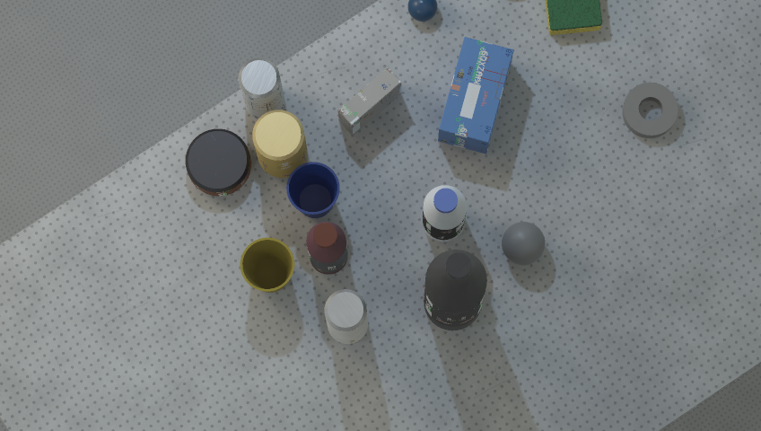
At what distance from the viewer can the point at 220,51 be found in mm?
4050

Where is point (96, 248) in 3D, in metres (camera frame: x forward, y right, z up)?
(3.083, -0.373, -0.043)

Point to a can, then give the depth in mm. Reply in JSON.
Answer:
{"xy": [218, 162], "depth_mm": 3067}

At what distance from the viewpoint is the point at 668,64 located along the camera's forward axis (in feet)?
10.244

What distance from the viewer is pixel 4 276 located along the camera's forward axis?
3077 millimetres

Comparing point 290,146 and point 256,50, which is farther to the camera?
point 256,50

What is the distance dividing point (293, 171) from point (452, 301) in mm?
299

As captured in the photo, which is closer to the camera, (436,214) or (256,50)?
(436,214)

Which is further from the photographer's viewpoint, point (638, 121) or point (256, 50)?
point (256, 50)

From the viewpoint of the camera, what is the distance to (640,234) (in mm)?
3081

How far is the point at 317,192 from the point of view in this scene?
309.0cm

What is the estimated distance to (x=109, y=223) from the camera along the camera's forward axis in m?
3.089

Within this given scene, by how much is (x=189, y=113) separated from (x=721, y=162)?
1219mm

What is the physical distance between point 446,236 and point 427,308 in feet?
0.338

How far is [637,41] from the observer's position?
3128 millimetres

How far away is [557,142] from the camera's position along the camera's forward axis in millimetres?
3104

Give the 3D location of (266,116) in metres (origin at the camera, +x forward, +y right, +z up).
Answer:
(2.989, -0.145, 0.126)

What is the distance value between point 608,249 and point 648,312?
0.098 meters
